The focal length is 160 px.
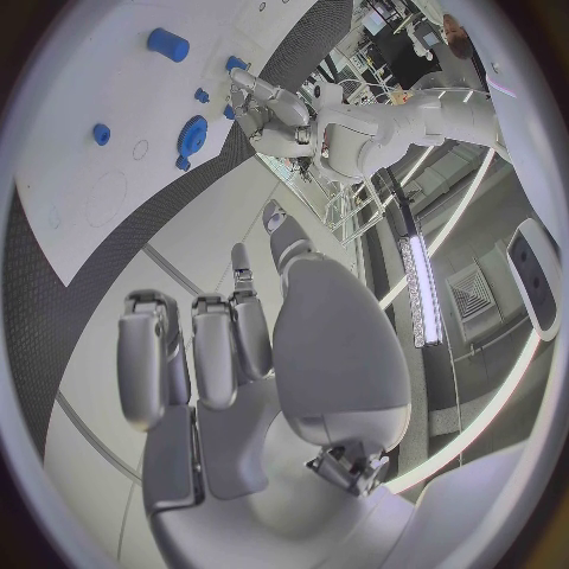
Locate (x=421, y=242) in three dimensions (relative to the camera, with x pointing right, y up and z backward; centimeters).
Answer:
(60.0, 14.6, -51.7)

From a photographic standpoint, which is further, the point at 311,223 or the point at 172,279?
the point at 311,223

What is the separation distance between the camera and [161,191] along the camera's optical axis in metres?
0.239

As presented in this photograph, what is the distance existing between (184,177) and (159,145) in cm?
14.5

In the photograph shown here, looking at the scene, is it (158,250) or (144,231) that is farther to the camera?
(158,250)

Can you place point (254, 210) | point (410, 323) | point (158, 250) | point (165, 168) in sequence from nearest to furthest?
1. point (165, 168)
2. point (158, 250)
3. point (254, 210)
4. point (410, 323)

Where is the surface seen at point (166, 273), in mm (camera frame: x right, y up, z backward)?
(-707, 61, -858)

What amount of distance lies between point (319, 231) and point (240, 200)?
0.722 m

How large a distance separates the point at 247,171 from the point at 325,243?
2.813 feet

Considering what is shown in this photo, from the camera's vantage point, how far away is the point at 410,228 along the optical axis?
55.8cm

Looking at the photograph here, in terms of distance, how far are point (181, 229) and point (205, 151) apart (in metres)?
0.797

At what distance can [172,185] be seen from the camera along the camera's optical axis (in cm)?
26.4

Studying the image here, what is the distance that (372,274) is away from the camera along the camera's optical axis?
2570 millimetres

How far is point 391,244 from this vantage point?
8.025 feet

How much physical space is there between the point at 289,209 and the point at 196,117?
4.046 feet

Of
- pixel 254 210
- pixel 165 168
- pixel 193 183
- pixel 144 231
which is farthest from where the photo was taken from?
pixel 254 210

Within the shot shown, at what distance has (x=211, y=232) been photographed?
1101mm

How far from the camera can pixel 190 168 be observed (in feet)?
0.931

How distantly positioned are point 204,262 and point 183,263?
16.6cm

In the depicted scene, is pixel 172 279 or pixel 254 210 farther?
pixel 254 210

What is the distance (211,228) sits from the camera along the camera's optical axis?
1.098 m

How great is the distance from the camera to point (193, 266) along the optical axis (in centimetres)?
101.4

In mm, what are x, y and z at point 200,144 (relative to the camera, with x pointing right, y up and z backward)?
(-138, 198, -219)
